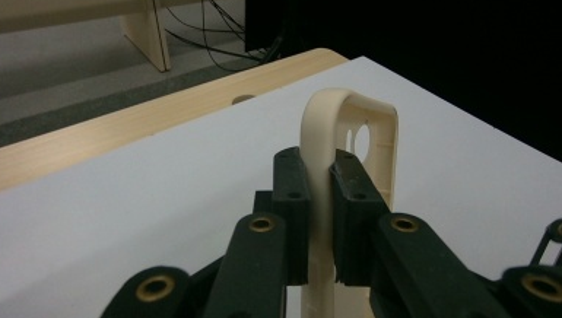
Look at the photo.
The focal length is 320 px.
Q1. What's the camera depth reading for the surface at (167, 199) (meters)? Digits only.
A1. 0.3

Q2. Tell me the distance from the camera to the surface at (177, 16). Report lengths in meters. Digits only.
A2. 2.1

Q3. So which is further, the surface at (62, 13) or the surface at (114, 153)?
A3. surface at (62, 13)

Q4. Tell me which of the surface at (285, 34) and the surface at (269, 70) is more distant from the lens.
A4. surface at (285, 34)

Q5. What's the length of the vector from the surface at (62, 13) to the surface at (285, 34) (meters)? Digits only.
A5. 0.9

